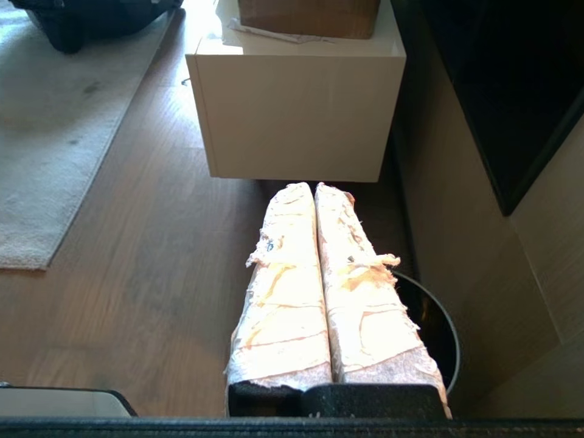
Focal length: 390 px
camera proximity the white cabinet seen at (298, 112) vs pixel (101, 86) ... the white cabinet seen at (298, 112)
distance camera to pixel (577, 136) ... 369 mm
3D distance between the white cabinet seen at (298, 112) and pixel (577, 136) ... 486 mm
